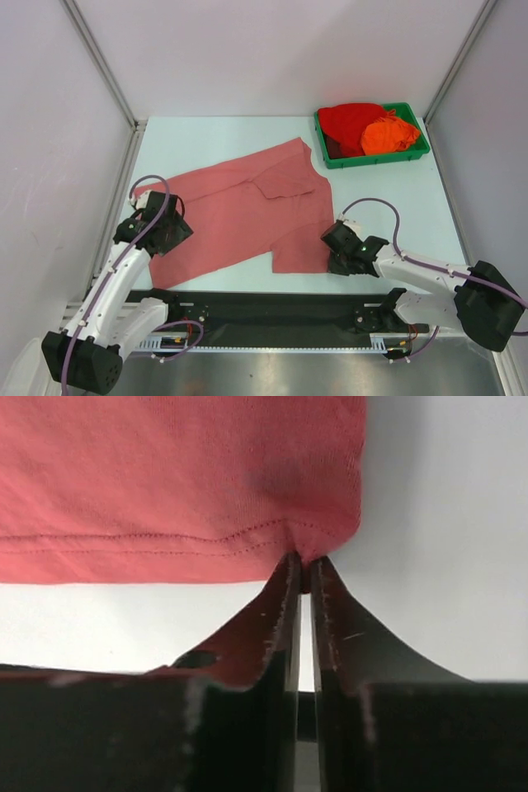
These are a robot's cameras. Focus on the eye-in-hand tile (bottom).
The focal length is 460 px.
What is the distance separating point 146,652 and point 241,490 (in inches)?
4.09

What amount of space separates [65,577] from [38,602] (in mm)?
41

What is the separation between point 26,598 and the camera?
0.678 feet

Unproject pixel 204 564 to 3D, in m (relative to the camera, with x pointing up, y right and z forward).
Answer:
(0.011, -0.020, 0.158)

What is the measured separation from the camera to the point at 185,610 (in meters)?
0.190

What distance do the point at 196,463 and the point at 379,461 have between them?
59 mm

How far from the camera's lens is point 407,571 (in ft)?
0.546

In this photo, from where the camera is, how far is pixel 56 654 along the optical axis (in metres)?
0.227

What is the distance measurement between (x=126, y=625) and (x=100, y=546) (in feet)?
0.176

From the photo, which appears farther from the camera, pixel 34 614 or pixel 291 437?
pixel 34 614

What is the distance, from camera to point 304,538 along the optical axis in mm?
146

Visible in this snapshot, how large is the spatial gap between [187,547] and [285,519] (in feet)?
0.114

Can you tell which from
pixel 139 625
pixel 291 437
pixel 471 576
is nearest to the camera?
pixel 291 437

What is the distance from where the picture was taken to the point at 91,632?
0.212 meters

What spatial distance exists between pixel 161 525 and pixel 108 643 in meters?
0.085

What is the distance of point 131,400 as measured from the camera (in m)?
0.126

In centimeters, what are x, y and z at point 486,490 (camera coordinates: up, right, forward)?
(3.4, 7.3, 14.3)

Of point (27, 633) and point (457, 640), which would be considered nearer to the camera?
point (457, 640)

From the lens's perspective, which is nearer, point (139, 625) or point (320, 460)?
point (320, 460)

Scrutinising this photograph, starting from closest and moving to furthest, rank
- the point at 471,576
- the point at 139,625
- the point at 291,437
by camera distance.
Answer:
the point at 291,437 < the point at 471,576 < the point at 139,625

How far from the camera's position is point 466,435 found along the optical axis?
0.135 meters

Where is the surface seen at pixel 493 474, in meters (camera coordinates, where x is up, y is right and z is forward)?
(0.039, 0.074, 0.139)

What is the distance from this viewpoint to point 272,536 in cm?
14.6
